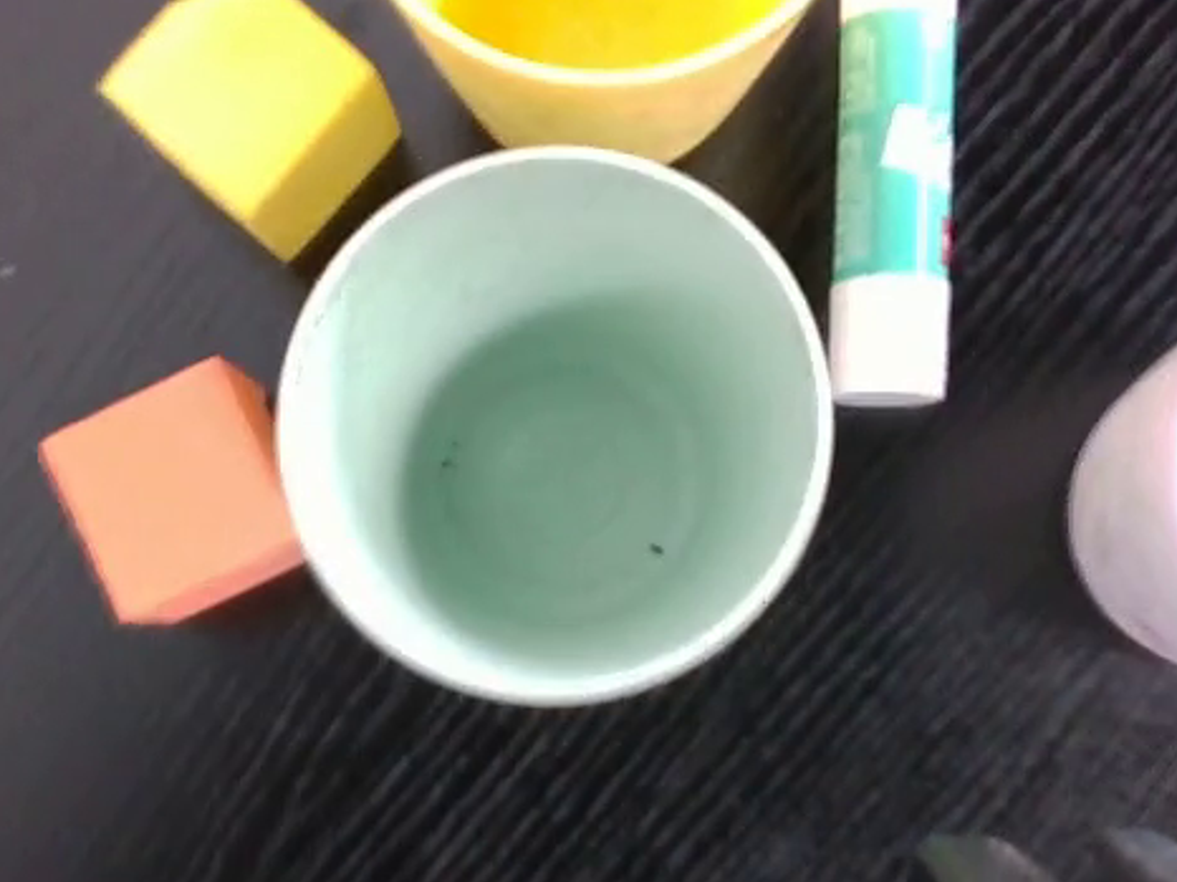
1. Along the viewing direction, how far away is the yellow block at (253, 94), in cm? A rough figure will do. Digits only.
27
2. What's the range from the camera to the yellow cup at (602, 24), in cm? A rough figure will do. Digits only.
30
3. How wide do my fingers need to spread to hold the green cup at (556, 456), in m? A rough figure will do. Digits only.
0.07
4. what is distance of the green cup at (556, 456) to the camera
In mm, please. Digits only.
283
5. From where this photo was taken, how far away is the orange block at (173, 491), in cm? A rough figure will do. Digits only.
27
